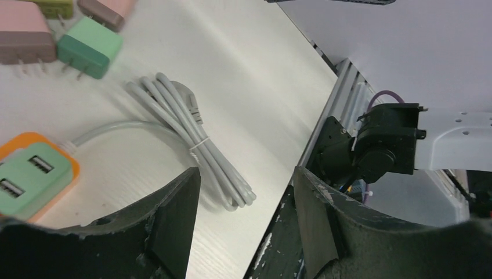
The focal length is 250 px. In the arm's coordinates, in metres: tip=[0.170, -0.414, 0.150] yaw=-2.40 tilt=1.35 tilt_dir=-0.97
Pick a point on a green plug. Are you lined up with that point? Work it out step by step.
Green plug: at (29, 174)
Spot straight below the gripper: (173, 206)
Gap right in the image ≈ -0.107 m
Gap up in the image ≈ -0.003 m
Image right, in the arm's axes = (cos(yaw), sin(yaw)) = (cos(-2.40), sin(-2.40)) = (-0.737, -0.675)
Image up, in the arm's axes = (-sin(yaw), cos(yaw)) = (0.675, -0.737)
Move = gap right × image right + gap up × image up = -0.107 × (-0.737, -0.675) + (-0.003) × (0.675, -0.737) = (0.077, 0.074) m
Goal = tip + move = (0.170, -0.414) + (0.077, 0.074) = (0.247, -0.340) m
Length of the move = √(0.077² + 0.074²) = 0.107 m
Lined up (within 0.02 m)? 0.107 ≥ 0.02, so no
